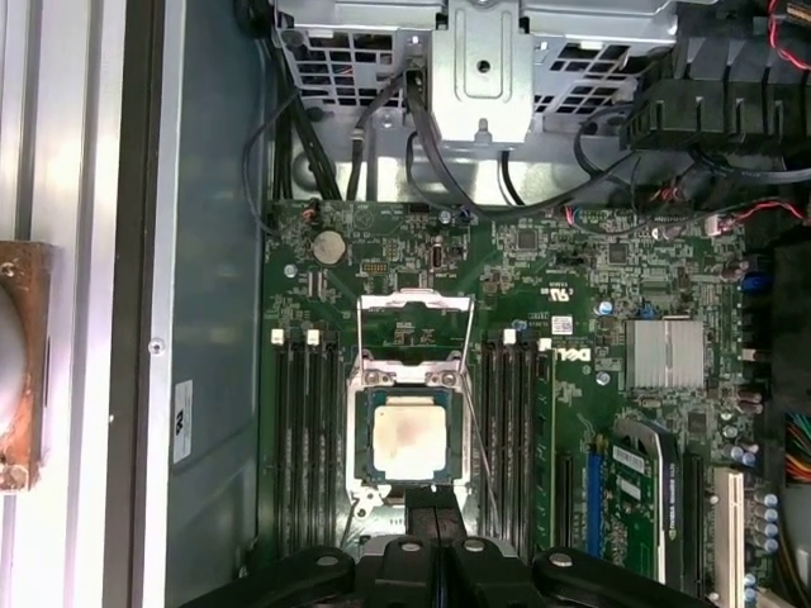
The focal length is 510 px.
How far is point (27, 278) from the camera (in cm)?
31.3
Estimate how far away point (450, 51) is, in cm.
23.4
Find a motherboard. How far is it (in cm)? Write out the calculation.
Pixel: (536, 366)
Endpoints: (260, 396), (758, 409)
Size in pixels = √((758 − 260)² + (409 − 396)²) = 498 px
Physical size ≈ 30.6 cm
Depth = focal length × physical size ÷ size in pixels = 510 × 30.6 ÷ 498 = 31.3 cm
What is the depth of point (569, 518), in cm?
30.7
